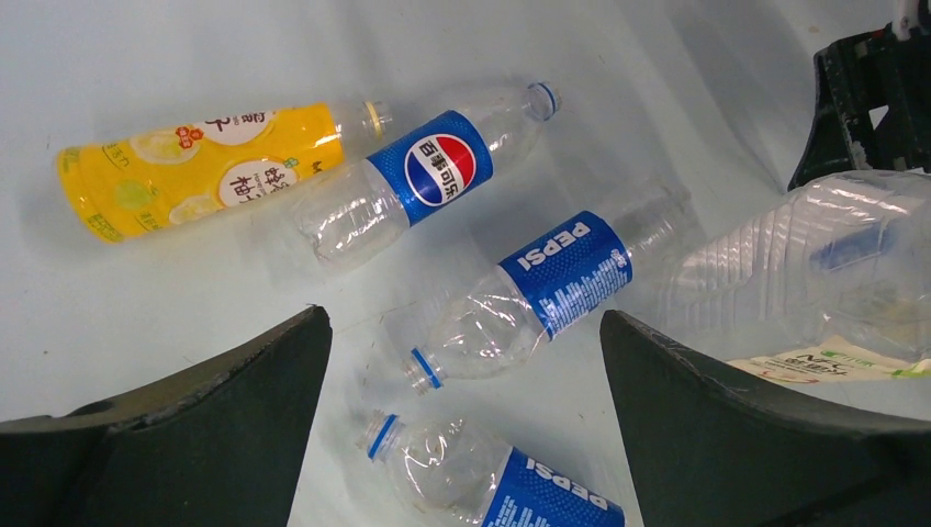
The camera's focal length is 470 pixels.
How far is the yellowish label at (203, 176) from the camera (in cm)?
30.8
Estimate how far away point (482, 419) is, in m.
0.328
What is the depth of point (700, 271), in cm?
28.5
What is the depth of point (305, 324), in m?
0.143
